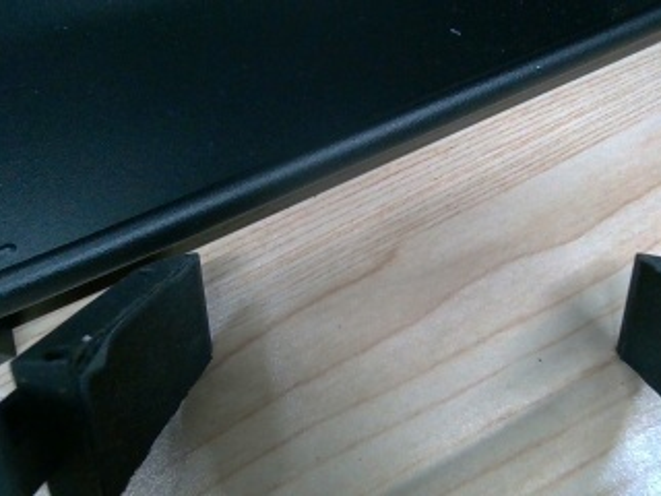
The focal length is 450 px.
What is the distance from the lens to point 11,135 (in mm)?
133

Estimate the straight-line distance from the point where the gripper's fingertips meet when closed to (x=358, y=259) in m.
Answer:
0.023

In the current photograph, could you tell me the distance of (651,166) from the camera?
13.2 cm

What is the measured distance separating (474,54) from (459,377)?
0.310ft

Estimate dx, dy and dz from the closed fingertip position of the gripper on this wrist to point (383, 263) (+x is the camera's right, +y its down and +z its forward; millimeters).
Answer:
(-4, -3, 19)

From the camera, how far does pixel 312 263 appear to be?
0.133 metres

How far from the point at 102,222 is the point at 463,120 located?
0.340 ft

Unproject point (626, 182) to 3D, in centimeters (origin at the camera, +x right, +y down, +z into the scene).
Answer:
(9.2, -2.0, 13.1)

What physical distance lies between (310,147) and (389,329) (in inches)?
2.14

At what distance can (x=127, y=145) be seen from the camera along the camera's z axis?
0.129m

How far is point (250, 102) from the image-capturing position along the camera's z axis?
131mm

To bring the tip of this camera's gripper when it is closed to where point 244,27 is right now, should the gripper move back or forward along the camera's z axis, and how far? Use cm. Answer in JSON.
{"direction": "forward", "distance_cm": 3.0}

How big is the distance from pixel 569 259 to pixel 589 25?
74 mm

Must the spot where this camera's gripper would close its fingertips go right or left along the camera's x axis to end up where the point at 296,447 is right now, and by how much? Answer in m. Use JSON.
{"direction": "left", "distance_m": 0.028}

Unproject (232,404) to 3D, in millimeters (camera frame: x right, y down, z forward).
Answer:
(-26, 41, 121)

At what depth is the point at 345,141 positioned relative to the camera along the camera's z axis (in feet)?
0.404

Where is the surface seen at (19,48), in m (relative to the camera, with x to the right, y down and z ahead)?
(-0.094, -0.061, 0.144)

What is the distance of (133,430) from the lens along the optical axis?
2.88 inches

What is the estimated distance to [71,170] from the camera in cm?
12.7

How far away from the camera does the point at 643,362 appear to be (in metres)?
0.085

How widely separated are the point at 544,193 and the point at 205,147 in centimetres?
10.0

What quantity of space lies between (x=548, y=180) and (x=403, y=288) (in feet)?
0.188
